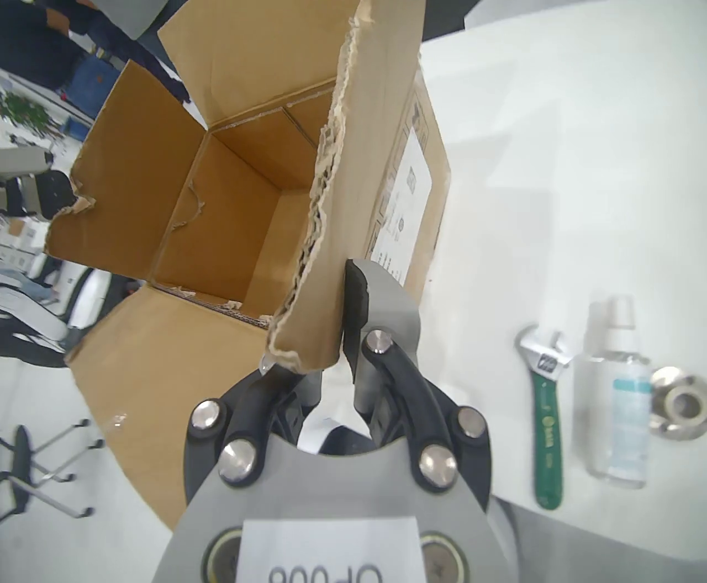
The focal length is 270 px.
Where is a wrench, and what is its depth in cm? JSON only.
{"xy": [545, 363], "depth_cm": 22.4}
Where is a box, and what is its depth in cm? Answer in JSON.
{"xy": [241, 219], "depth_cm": 41.9}
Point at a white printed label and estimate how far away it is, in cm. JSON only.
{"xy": [381, 549], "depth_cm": 4.4}
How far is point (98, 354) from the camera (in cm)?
25.5
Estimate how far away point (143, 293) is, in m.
0.31
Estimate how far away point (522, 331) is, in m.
0.25
